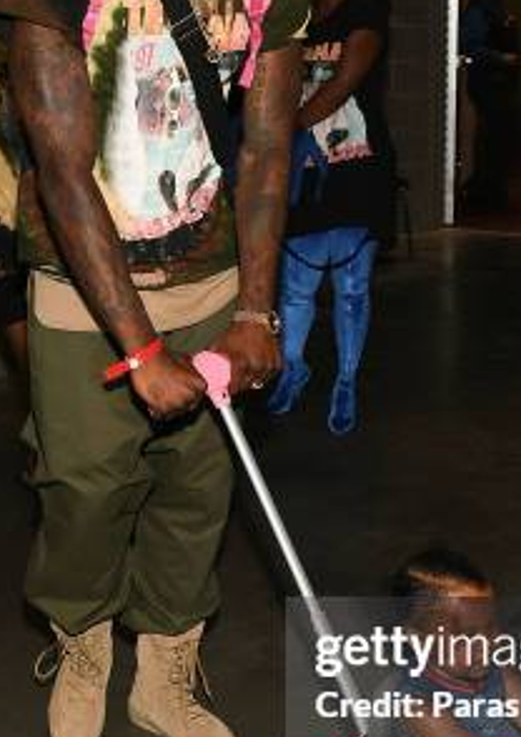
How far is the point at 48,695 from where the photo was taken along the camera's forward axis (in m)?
3.40

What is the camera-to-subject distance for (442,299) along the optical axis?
7.48m

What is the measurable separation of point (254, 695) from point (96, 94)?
1.58 m

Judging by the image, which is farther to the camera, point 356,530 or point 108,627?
point 356,530

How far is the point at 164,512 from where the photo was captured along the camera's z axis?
9.85 feet

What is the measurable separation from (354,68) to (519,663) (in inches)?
86.5

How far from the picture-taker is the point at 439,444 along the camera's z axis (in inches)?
201

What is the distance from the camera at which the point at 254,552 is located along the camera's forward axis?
4162 millimetres

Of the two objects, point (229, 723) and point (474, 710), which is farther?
point (229, 723)

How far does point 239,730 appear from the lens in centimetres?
320

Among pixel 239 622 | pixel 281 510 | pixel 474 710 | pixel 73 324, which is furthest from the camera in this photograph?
pixel 281 510

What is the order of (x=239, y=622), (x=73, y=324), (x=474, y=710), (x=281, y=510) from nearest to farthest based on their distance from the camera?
(x=474, y=710) → (x=73, y=324) → (x=239, y=622) → (x=281, y=510)

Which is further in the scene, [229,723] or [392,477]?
[392,477]

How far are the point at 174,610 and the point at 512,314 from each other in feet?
14.5

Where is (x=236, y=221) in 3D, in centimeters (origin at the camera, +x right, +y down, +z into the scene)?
(-5, -31, 287)

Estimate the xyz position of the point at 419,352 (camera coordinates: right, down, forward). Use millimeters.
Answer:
(766, -78, 6415)

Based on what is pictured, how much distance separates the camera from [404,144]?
9.24 metres

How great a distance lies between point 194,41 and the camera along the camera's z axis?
260cm

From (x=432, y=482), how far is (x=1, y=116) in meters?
1.95

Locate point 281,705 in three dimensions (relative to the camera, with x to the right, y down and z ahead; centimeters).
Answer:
(5, 84, 332)

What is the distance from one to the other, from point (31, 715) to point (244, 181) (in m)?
1.42

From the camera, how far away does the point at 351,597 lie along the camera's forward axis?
387 centimetres

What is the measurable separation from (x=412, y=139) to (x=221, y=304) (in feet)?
21.5
